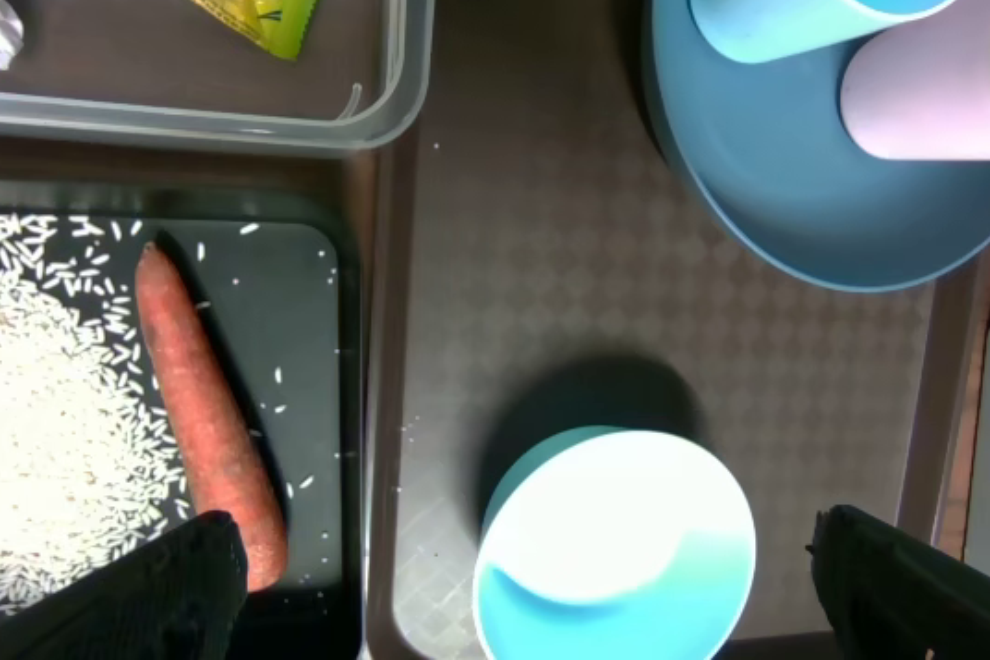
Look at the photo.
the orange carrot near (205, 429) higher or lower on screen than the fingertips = Higher
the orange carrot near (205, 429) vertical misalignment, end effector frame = 5.6 centimeters down
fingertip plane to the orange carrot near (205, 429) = 10.7 centimeters
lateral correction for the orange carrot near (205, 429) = Left
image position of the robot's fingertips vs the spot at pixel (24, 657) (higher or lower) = Higher
